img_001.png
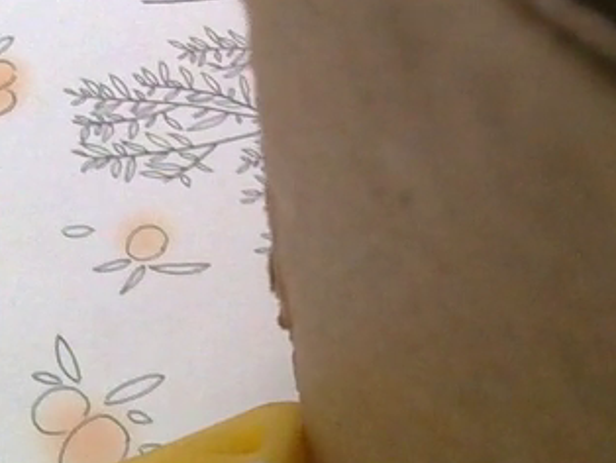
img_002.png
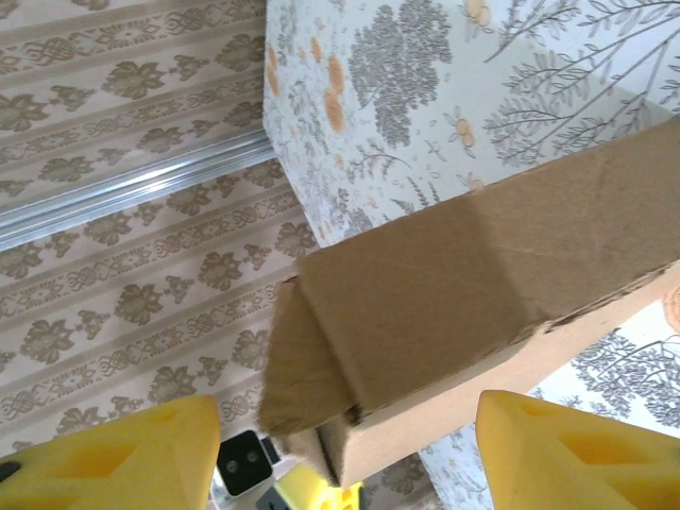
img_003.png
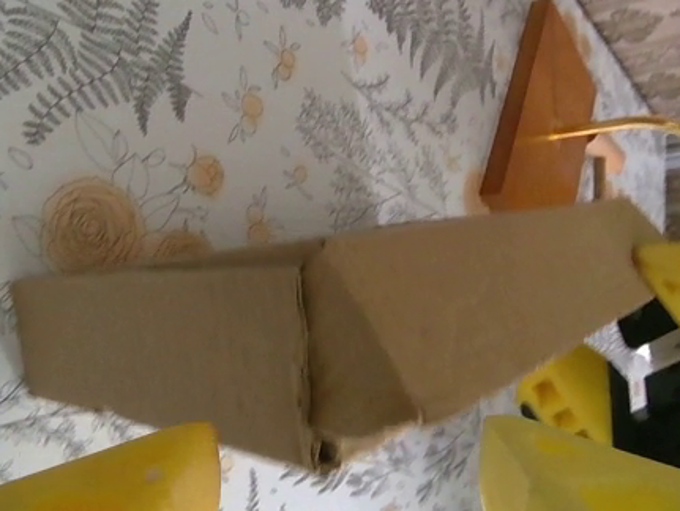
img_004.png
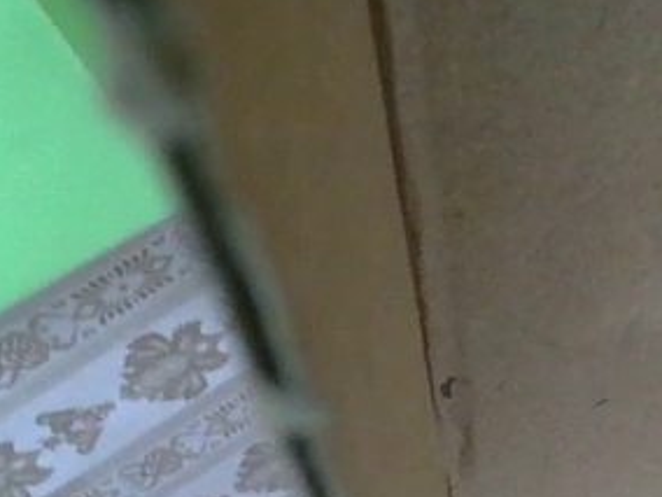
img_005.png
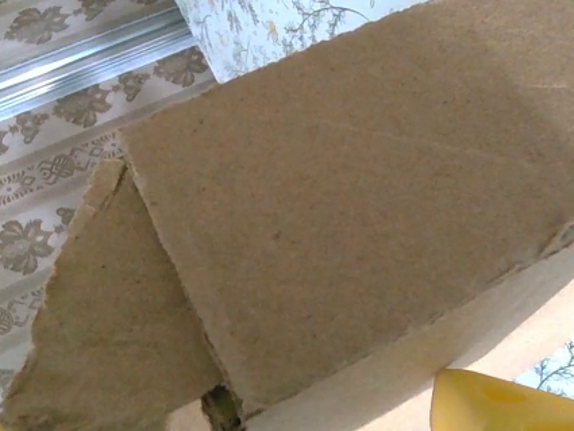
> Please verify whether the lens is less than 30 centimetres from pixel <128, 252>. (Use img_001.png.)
yes
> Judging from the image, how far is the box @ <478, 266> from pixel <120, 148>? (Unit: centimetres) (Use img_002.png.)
63.4 centimetres
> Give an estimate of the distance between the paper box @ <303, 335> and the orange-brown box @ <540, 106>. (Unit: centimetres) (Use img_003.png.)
43.5 centimetres
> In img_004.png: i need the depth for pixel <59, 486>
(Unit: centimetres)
60.7 centimetres
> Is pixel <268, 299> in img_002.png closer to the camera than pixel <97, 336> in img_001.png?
no
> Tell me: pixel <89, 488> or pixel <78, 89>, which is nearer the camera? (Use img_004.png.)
pixel <78, 89>
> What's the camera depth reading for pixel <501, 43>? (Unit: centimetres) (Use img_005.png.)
7.6 centimetres
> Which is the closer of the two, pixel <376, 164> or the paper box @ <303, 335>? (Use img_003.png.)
the paper box @ <303, 335>
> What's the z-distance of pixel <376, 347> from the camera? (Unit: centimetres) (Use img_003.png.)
10.9 centimetres
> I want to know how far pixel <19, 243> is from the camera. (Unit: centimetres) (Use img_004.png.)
13.5 centimetres
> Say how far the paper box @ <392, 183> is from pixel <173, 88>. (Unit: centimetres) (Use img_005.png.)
66.6 centimetres
